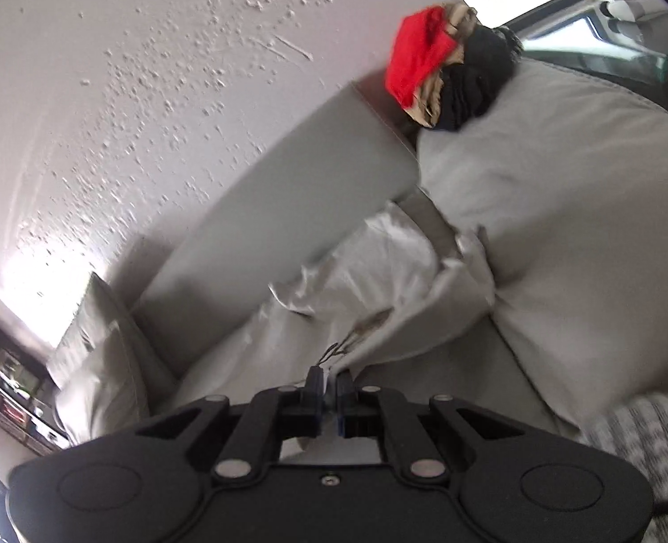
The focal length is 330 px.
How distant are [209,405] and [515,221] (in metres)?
0.31

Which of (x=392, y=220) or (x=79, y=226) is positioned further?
(x=79, y=226)

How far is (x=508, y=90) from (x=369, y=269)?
0.35 m

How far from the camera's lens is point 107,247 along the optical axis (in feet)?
2.95

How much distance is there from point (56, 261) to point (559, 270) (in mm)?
1388

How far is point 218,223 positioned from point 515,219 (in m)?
0.64

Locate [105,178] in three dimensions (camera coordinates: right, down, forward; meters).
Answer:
(-0.660, -0.283, 0.776)

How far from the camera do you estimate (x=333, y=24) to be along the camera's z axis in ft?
1.96

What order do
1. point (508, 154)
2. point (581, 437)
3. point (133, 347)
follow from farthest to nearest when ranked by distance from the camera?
point (133, 347) > point (508, 154) > point (581, 437)

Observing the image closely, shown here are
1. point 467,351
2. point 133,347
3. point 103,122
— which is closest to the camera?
point 467,351

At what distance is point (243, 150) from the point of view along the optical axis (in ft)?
2.51

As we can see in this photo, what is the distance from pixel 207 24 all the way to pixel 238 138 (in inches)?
12.22

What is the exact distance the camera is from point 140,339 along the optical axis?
870mm

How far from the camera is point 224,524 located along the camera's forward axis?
1.55 inches

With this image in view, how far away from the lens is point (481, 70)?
0.40 metres

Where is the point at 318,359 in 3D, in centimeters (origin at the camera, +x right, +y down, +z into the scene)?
(-2.1, 11.9, 44.4)

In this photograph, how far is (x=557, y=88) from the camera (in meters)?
0.30

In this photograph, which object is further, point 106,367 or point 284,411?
point 106,367

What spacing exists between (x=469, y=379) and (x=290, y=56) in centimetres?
72.8

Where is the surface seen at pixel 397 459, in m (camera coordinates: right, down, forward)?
(0.013, 0.037, 0.058)

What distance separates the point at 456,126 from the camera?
18.37 inches

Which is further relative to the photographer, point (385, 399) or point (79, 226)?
point (79, 226)

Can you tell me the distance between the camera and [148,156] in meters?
0.75
